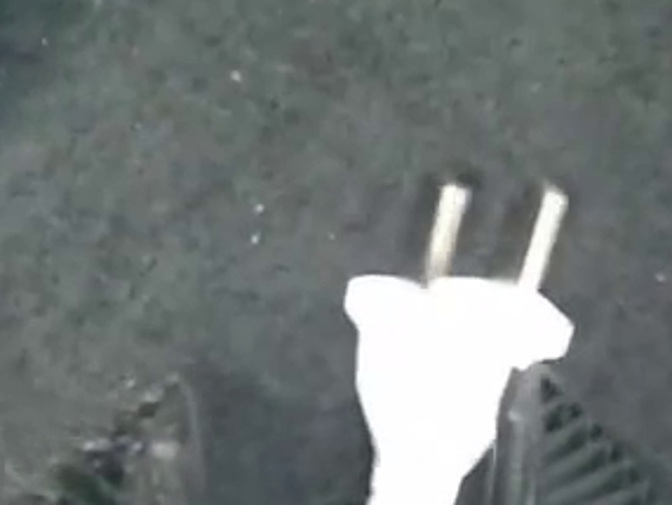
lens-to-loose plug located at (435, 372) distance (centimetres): 12.4
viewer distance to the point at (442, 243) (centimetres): 12.7
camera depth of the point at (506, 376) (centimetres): 12.5
